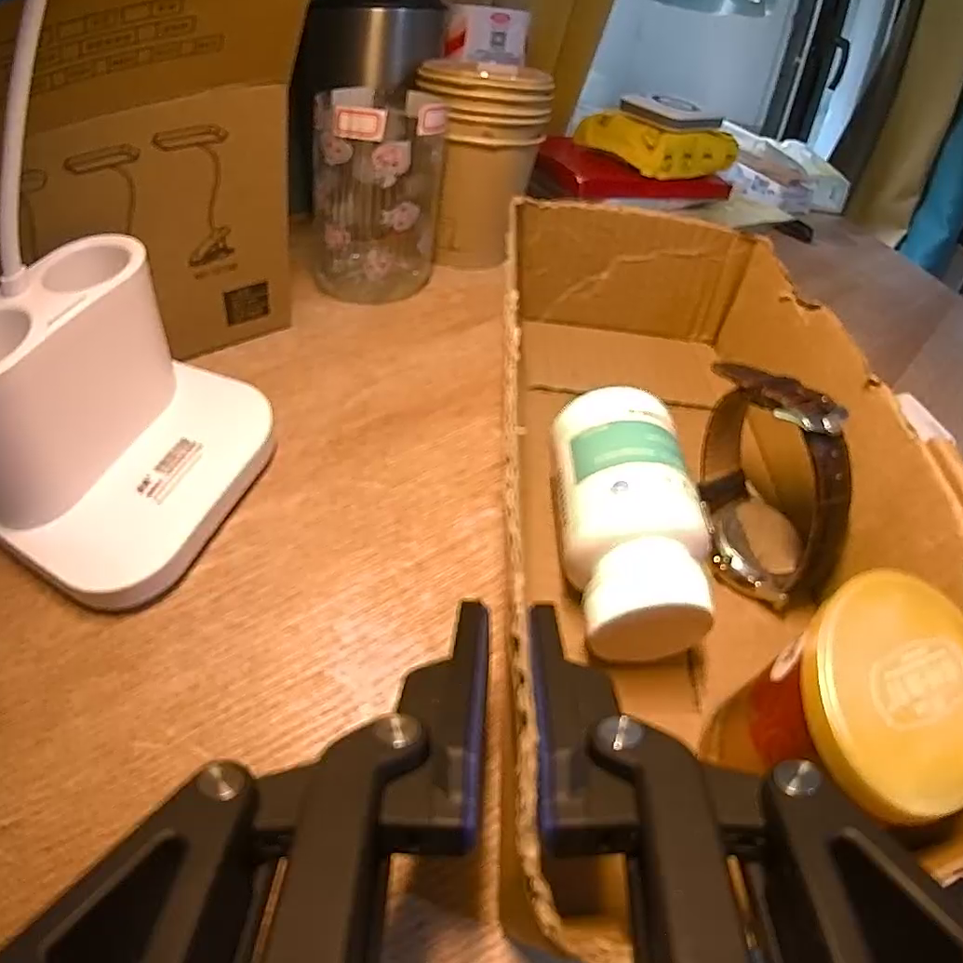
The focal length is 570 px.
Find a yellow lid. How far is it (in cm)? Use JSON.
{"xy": [902, 702], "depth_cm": 8.4}
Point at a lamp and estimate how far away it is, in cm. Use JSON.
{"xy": [105, 455], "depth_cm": 16.1}
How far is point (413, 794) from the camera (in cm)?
7.1
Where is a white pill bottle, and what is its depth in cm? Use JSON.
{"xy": [633, 527], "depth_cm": 14.3}
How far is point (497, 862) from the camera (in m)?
0.119
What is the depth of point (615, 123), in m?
0.391
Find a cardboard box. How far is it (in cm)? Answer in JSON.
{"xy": [162, 69], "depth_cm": 13.4}
